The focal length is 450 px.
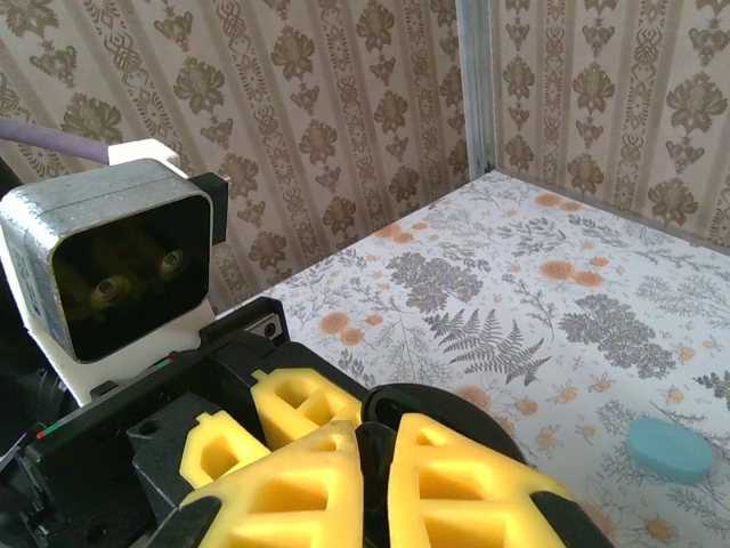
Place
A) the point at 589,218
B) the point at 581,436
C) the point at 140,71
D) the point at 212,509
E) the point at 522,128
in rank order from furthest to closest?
1. the point at 522,128
2. the point at 589,218
3. the point at 140,71
4. the point at 581,436
5. the point at 212,509

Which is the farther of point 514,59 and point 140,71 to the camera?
point 514,59

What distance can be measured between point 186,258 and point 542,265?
56.3cm

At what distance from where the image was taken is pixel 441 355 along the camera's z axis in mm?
520

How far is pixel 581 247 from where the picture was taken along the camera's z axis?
0.617 metres

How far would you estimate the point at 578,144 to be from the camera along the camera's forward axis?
712 mm

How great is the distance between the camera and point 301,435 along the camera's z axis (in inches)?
4.94

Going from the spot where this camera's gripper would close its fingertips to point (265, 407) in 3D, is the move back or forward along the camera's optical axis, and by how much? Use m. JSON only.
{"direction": "forward", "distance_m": 0.039}

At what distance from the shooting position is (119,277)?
107mm

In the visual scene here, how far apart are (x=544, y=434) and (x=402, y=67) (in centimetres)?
59.7

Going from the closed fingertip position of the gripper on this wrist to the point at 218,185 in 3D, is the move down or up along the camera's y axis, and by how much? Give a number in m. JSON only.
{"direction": "up", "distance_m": 0.063}

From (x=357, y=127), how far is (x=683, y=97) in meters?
0.455

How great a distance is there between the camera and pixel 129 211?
0.100 meters

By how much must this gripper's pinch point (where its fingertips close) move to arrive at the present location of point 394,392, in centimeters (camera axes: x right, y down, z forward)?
(0.5, -0.6, 1.9)

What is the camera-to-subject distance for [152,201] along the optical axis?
0.344 ft

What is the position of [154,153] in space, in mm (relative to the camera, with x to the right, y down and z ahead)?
(-69, -39, 143)

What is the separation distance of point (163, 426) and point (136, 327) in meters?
0.028

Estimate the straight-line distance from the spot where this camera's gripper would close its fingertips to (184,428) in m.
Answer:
0.059

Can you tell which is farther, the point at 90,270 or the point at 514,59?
the point at 514,59

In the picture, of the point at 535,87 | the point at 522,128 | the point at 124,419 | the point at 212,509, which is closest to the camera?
the point at 212,509

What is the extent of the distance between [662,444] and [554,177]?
1.750 ft

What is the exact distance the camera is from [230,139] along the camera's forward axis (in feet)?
2.121

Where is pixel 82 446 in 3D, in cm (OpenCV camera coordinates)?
(-7.7, 4.6, 11.8)

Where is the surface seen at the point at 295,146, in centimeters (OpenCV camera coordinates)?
(-11.4, -20.0, 70.2)

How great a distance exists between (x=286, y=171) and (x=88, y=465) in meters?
0.632

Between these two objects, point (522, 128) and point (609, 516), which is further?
point (522, 128)

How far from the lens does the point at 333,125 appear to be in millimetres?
718
